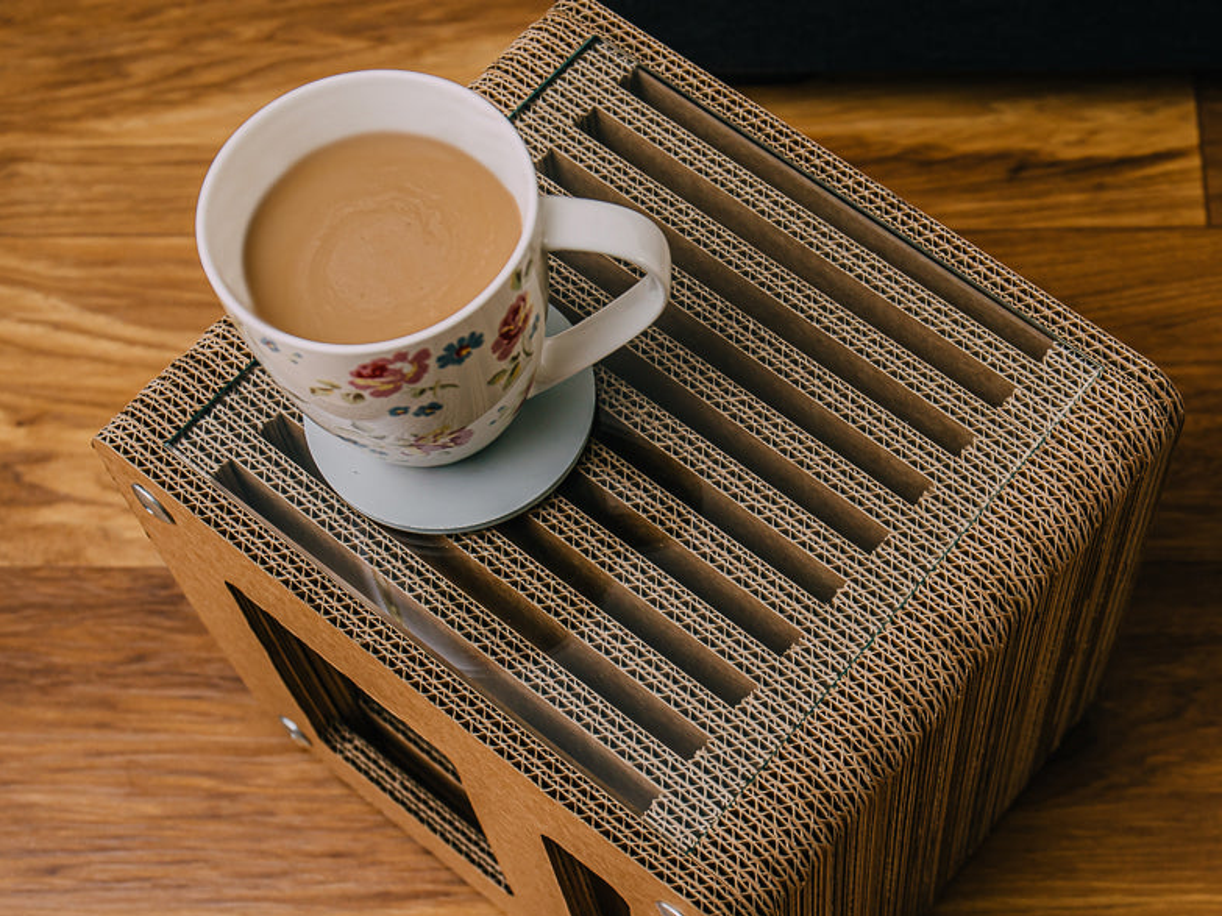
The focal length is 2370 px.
Operator: Report the depth value at the white saucer. Give it in mm.
Robot: 683 mm
Operator: What is the true 3D distance from the rectangular cutout in side at (375, 743) to the white saucer at (470, 476)? Give it in mm.
Robot: 203 mm
Operator: Find the true width of the cup handle. Give it in mm.
Robot: 39 mm
